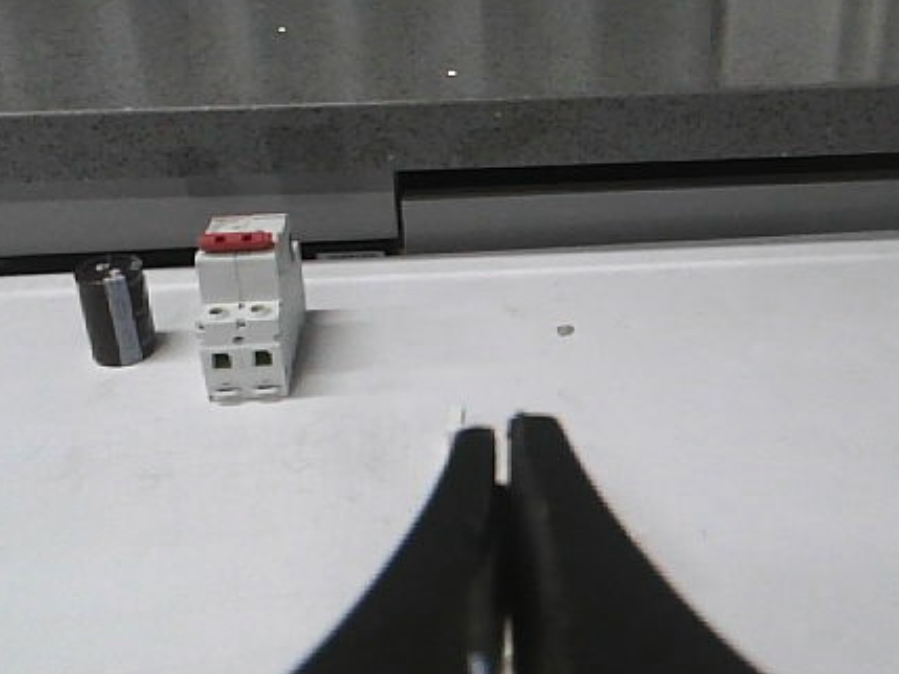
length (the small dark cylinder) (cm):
5
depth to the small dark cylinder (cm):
48
